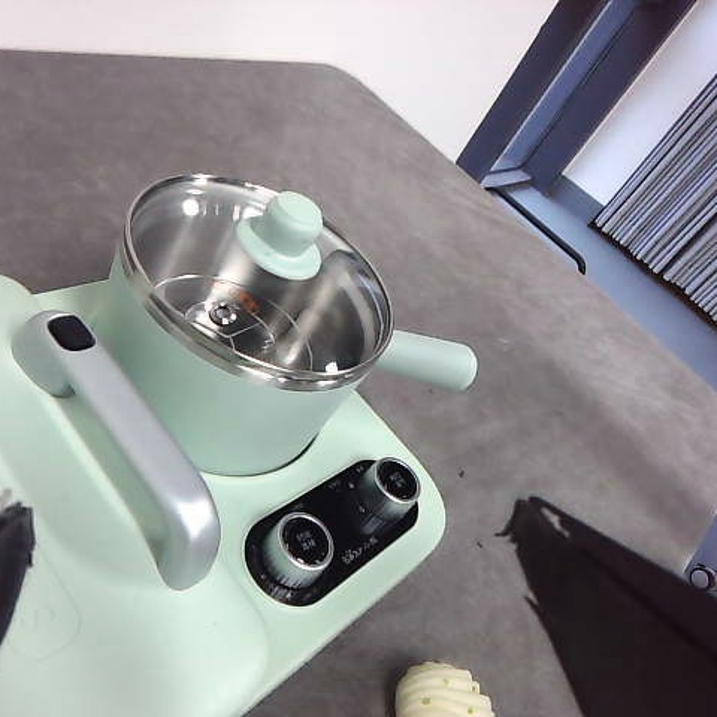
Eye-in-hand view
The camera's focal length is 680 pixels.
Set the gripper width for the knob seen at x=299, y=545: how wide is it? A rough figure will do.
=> roughly 3 cm
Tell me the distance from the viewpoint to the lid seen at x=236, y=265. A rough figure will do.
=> The lid seen at x=236, y=265 sits about 36 cm away.
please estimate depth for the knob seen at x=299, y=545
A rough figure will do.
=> It's about 35 cm away.
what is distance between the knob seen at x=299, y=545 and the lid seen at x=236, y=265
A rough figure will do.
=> Approximately 15 cm.
